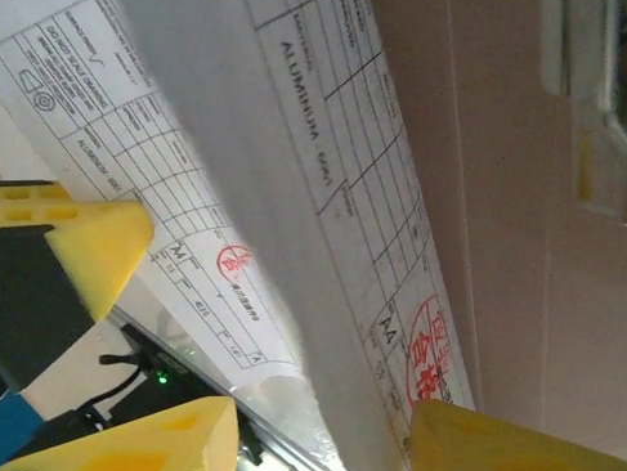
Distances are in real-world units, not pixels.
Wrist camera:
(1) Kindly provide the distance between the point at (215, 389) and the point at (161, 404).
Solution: Straight line: 6.0 centimeters.
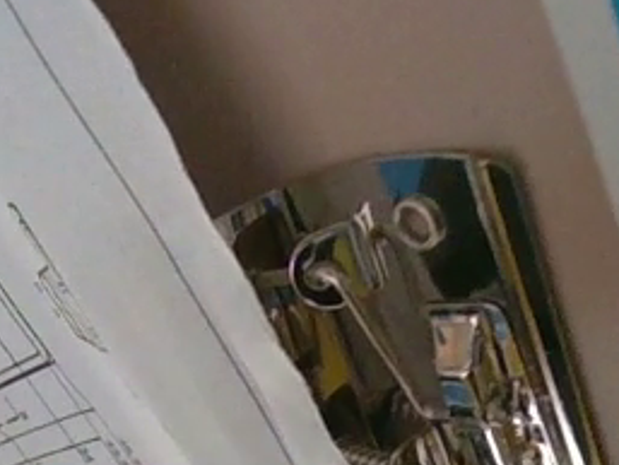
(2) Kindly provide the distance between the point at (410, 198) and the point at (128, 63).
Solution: Straight line: 3.3 centimeters.
